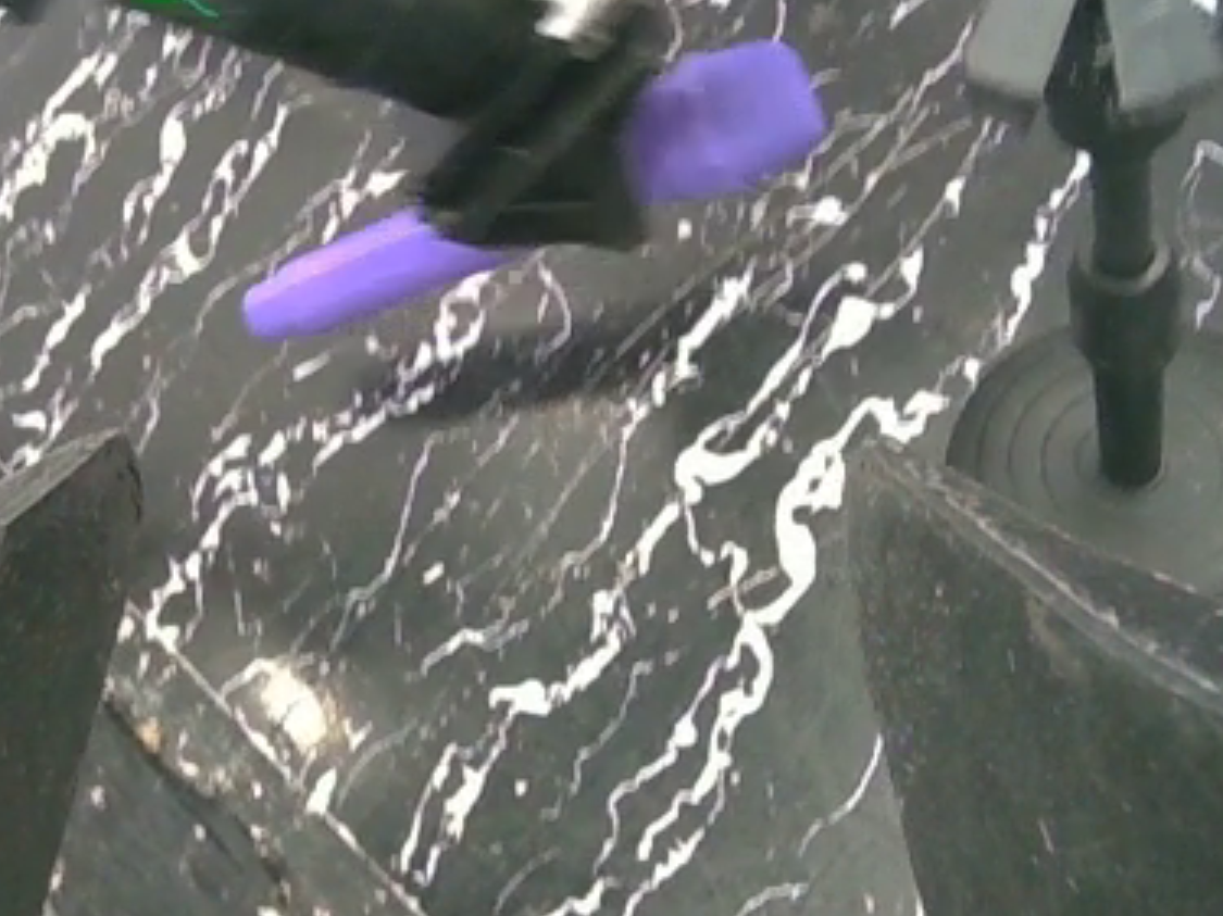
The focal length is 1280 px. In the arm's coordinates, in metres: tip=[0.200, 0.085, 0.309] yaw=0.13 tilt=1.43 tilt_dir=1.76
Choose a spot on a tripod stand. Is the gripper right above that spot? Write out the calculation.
Tripod stand: at (1136, 431)
Where the gripper would land: (875, 840)
Error right in the image ≈ 0.092 m
Error up in the image ≈ 0.089 m
Image right, in the arm's axes = (cos(yaw), sin(yaw)) = (cos(0.13), sin(0.13)) = (0.992, 0.130)
Image up, in the arm's axes = (-sin(yaw), cos(yaw)) = (-0.130, 0.992)
Move = error right × image right + error up × image up = 0.092 × (0.992, 0.130) + 0.089 × (-0.130, 0.992) = (0.080, 0.100) m
Goal = tip + move = (0.200, 0.085) + (0.080, 0.100) = (0.280, 0.185) m
Distance to move = √(0.080² + 0.100²) = 0.128 m
Lined up (within 0.02 m)? 0.128 ≥ 0.02, so no
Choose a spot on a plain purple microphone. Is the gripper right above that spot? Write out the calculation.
Plain purple microphone: at (732, 118)
Where the gripper would land: (875, 840)
Error right in the image ≈ -0.001 m
Error up in the image ≈ 0.202 m
Image right, in the arm's axes = (cos(yaw), sin(yaw)) = (cos(0.13), sin(0.13)) = (0.992, 0.130)
Image up, in the arm's axes = (-sin(yaw), cos(yaw)) = (-0.130, 0.992)
Move = error right × image right + error up × image up = -0.001 × (0.992, 0.130) + 0.202 × (-0.130, 0.992) = (-0.027, 0.200) m
Goal = tip + move = (0.200, 0.085) + (-0.027, 0.200) = (0.173, 0.285) m
Distance to move = √((-0.027)² + 0.200²) = 0.202 m
Lined up (within 0.02 m)? 0.202 ≥ 0.02, so no
